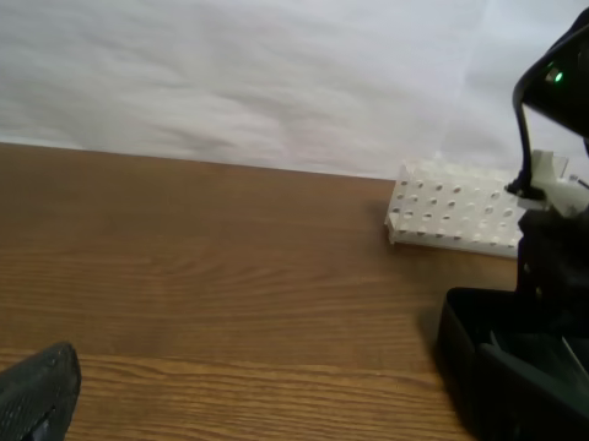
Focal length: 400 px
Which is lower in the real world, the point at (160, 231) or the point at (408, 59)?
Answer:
point at (160, 231)
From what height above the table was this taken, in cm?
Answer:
25.6
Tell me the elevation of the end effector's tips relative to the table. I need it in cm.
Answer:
17.5
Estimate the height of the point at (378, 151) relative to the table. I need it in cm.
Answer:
4.5
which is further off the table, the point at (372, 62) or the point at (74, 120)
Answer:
point at (372, 62)
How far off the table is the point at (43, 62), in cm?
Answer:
12.6
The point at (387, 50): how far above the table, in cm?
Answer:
19.1
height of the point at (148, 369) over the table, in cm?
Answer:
0.0
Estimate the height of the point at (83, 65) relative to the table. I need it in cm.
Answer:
12.7
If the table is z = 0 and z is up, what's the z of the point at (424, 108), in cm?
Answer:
11.8
